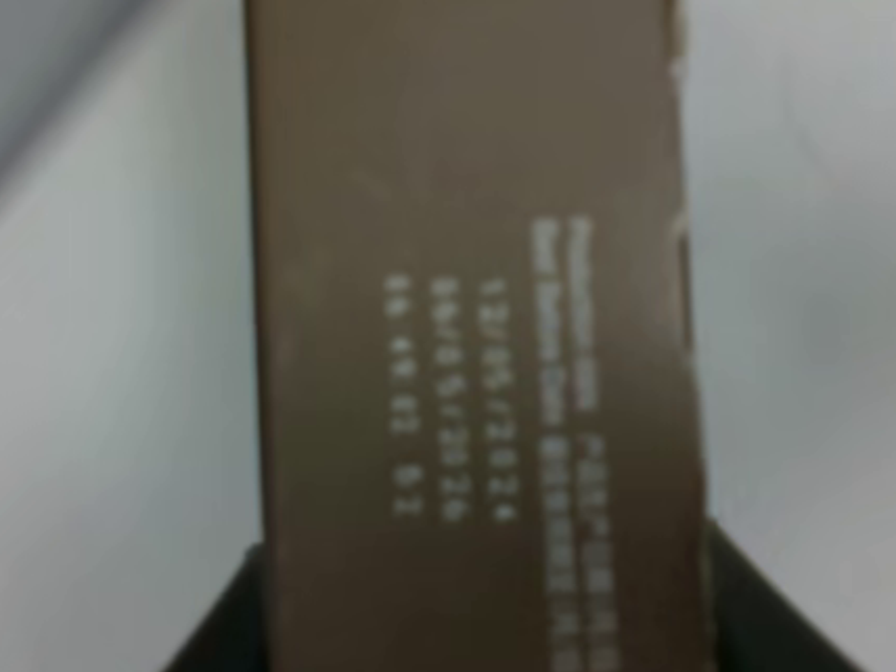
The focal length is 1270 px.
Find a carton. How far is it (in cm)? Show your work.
Position in the image: (472, 208)
Edges: (255, 300), (690, 281)
Span in the image = sqrt((690 - 255)**2 + (300 - 281)**2) = 435 px
Physical span ~ 3.1 cm
Distance from the camera = focal length * physical span / span in the image = 1270 * 3.1 / 435 = 9.1 cm
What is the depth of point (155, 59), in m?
0.22
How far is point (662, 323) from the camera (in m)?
0.09
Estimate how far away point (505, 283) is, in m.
0.09
